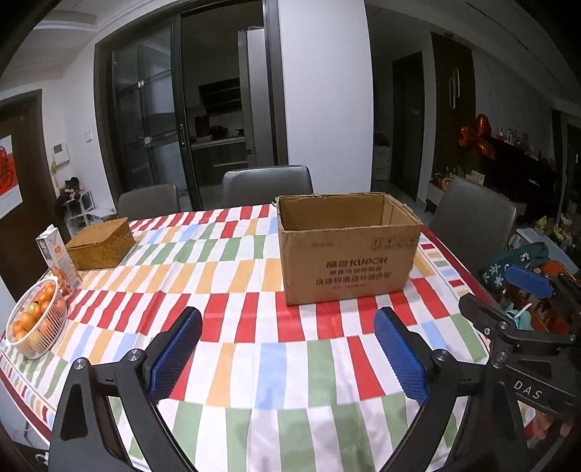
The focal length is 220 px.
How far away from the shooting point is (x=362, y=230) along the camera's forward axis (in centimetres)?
30.8

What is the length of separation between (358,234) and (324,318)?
0.503 ft

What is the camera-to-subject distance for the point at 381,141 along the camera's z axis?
10.398 feet

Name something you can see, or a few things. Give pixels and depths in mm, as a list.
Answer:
- striped-cloth counter (232, 327): 355 mm
- open brown cardboard box (345, 251): 327 mm

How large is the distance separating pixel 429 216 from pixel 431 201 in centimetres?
18.5

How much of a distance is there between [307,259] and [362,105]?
1.384 meters

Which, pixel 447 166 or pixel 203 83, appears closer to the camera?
pixel 447 166

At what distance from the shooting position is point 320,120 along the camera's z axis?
128.0 centimetres

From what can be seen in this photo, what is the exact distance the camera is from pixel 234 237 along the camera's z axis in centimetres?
61.3

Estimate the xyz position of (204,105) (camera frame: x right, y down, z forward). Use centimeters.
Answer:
(-139.9, -236.7, 300.6)

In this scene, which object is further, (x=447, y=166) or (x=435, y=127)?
(x=447, y=166)

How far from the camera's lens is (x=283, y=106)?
4.036ft

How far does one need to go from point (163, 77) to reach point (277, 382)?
1930 millimetres

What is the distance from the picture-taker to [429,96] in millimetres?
1781

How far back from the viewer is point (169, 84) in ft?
3.806

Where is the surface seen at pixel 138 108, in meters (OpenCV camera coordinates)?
(-1.201, -1.114, 1.229)

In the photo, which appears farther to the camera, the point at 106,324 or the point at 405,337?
the point at 106,324

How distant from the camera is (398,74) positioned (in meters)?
2.296
